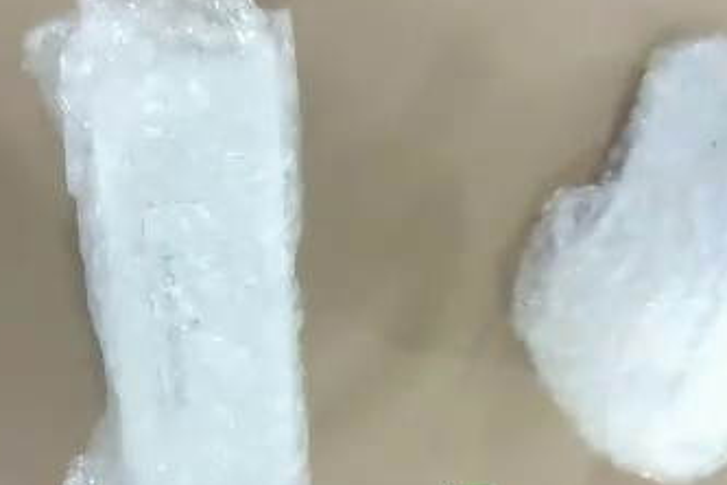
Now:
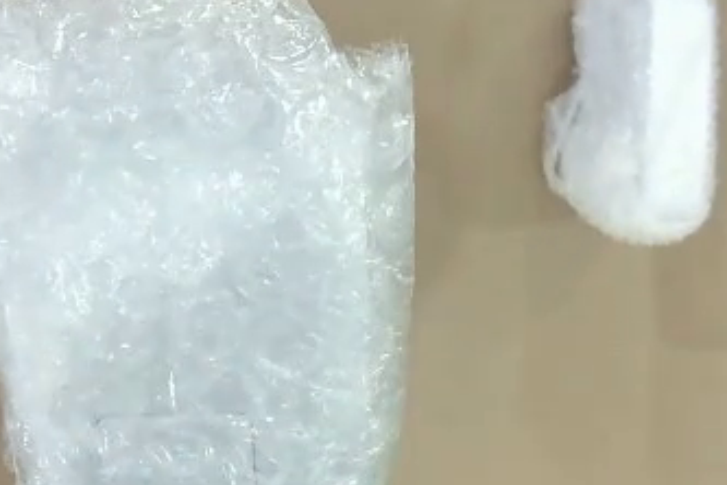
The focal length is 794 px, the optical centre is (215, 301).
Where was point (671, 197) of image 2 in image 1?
[708, 422]
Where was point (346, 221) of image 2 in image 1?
moved
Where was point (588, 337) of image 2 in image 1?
out of view
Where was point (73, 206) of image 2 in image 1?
moved
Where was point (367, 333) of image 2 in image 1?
moved
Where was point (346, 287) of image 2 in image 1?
moved
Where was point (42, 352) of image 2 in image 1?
moved
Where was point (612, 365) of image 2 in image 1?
out of view
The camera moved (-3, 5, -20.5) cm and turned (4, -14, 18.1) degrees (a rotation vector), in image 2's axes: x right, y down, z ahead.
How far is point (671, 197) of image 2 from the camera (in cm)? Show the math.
Same point in image 1: (708, 422)
Lens distortion: too large to triangulate
Depth ~ 38.2 cm
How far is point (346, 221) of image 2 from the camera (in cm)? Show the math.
Same point in image 1: it moved, so can't triangulate
Depth ~ 9.2 cm
